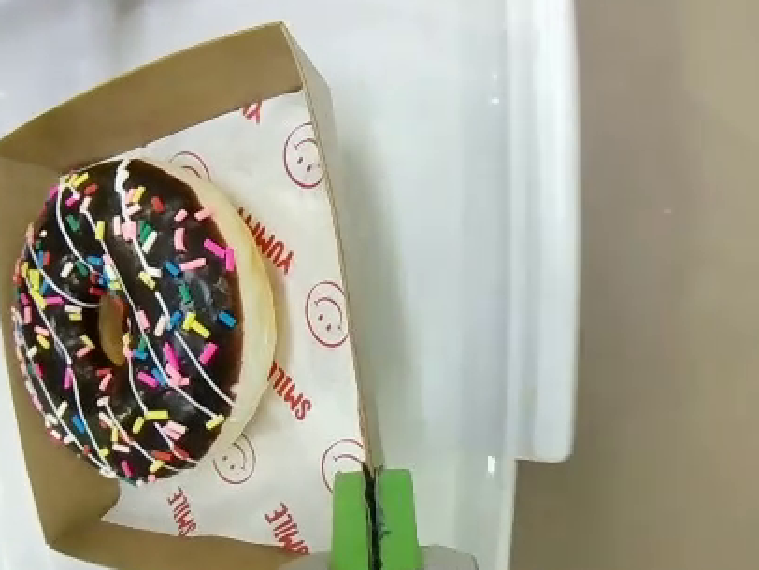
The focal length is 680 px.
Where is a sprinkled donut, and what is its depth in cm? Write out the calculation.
Pixel: (143, 309)
Endpoints: (100, 165), (184, 468)
Apparent size = √((184 - 100)² + (468 - 165)²) = 314 px
True size ≈ 9.1 cm
Distance from the camera = focal length · true size / apparent size = 680 · 9.1 / 314 = 19.7 cm
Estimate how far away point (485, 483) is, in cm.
19.8
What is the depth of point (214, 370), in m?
0.178
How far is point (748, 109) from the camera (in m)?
0.173
